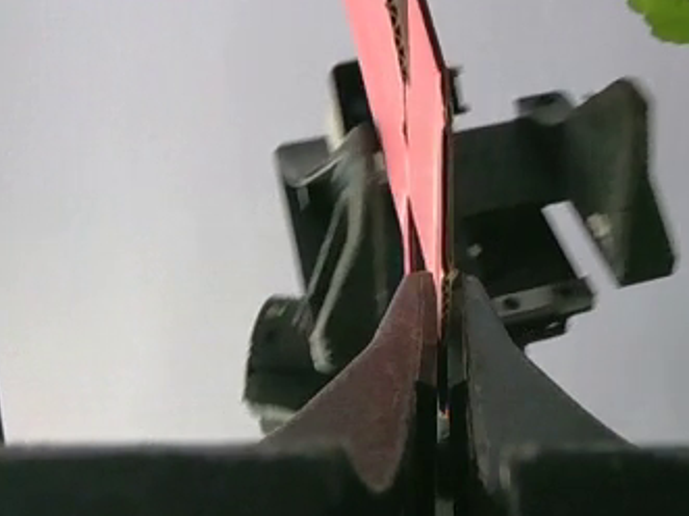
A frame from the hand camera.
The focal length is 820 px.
[request] Depth to the point at <211, 252>, please.
(1) 137.7 cm
(2) 89.6 cm
[reply] 2
[request] If I'm looking through this camera, how far away is the point at <550, 140>?
(1) 29.5 cm
(2) 14.5 cm
[reply] 1
[request] depth of the point at <640, 350>
(1) 75.0 cm
(2) 119.9 cm
[reply] 1
[request] Determine whether the point at <140, 148> is positioned at a distance of less than 44 cm from the camera.
(1) No
(2) Yes
[reply] 1
